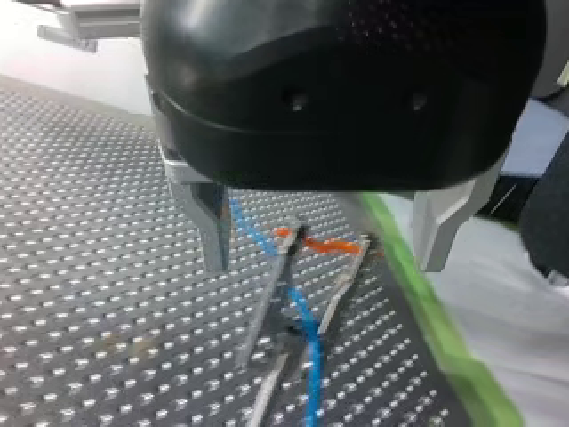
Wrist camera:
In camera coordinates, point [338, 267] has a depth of 54 cm.
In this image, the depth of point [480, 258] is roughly 74 cm.
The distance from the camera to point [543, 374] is 48 cm.
